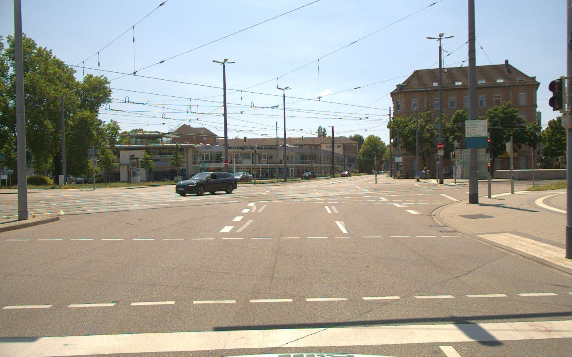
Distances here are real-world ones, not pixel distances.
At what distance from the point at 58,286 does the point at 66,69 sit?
82087 mm

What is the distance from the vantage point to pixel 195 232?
12846 millimetres

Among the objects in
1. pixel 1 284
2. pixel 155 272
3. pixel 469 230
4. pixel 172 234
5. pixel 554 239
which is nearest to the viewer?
pixel 1 284

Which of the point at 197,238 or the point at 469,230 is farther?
the point at 469,230

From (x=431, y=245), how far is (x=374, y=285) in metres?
4.31

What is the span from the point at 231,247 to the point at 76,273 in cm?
330

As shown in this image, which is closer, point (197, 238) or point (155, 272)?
point (155, 272)

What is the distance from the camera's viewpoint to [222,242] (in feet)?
35.9

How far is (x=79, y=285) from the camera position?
662cm

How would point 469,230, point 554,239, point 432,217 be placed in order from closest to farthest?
point 554,239 < point 469,230 < point 432,217

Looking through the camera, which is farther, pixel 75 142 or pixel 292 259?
pixel 75 142

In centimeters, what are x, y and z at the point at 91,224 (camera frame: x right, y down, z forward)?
(-600, 141, 1446)

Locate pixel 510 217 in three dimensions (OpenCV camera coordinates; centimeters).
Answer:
(712, 130, 1555)

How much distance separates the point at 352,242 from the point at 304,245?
119 cm

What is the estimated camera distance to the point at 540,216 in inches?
603

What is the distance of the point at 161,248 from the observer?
9.96 meters

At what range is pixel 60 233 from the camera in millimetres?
12362

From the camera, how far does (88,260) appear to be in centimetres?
860

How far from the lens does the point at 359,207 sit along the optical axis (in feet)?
69.5

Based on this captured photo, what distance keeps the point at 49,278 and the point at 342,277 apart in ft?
14.3

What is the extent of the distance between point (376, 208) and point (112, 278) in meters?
14.7

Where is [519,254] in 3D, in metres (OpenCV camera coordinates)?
(4.52, 1.49, 9.50)

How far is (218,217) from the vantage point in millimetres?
16852
